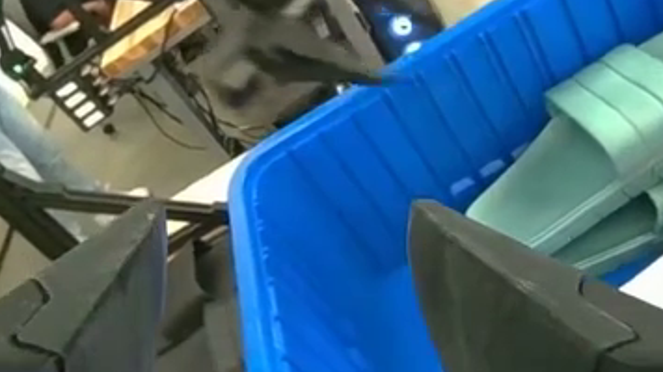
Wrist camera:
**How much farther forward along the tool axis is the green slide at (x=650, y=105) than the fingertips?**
310 millimeters

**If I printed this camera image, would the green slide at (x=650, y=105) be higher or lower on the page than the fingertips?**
higher

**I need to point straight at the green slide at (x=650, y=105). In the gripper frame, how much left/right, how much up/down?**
278 millimeters right, 84 millimeters down

